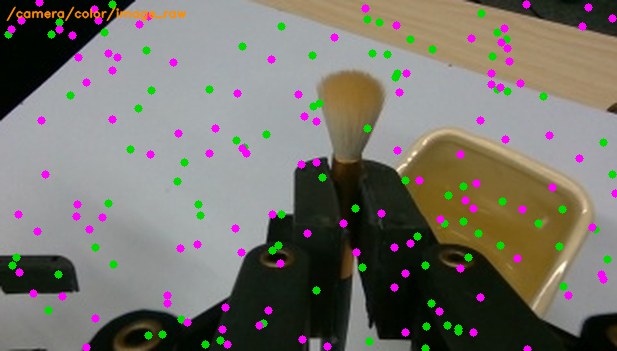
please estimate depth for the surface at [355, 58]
395 mm
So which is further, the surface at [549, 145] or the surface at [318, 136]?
the surface at [318, 136]
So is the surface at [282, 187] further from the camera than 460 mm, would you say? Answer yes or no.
no
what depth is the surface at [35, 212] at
388 mm
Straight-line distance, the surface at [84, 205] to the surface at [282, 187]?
190 mm
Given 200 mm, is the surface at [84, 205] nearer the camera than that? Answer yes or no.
no
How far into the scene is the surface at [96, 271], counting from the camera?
340 mm
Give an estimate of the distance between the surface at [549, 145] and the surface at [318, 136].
177 mm
